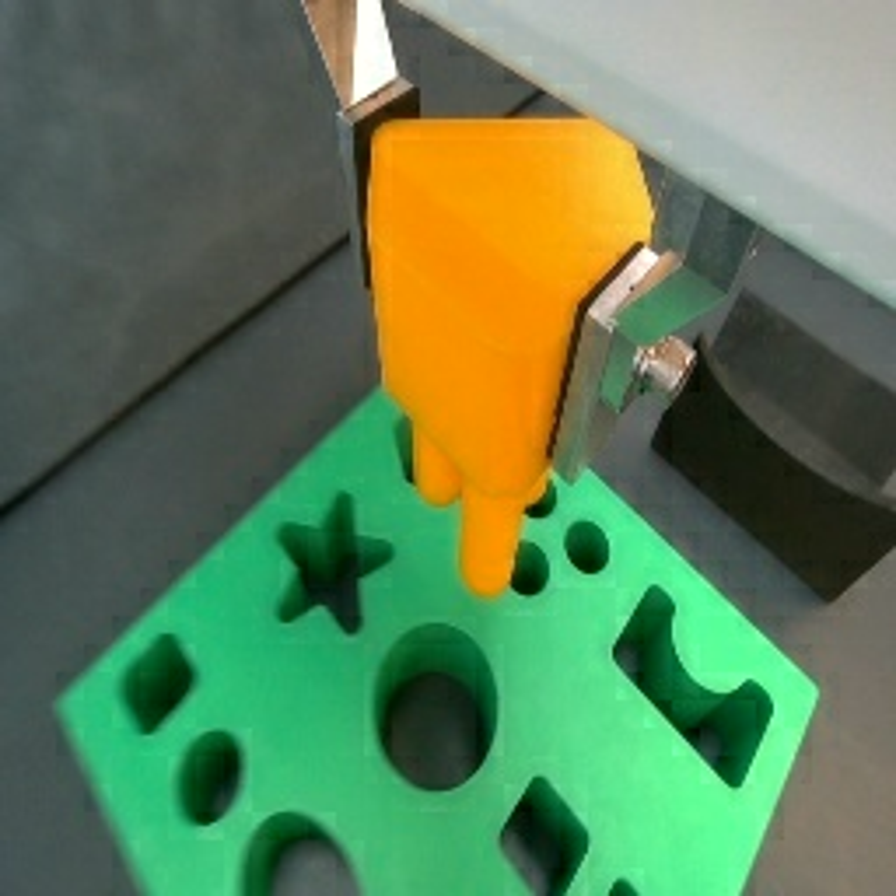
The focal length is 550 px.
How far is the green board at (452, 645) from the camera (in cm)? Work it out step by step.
True size ≈ 28.6 cm
Endpoints: (117, 645), (771, 645)
Size in pixels = 771 - 117 = 654 px
Distance from the camera = focal length * true size / size in pixels = 550 * 28.6 / 654 = 24.1 cm
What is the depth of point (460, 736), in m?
0.264
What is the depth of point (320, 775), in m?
0.213
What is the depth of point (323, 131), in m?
0.405
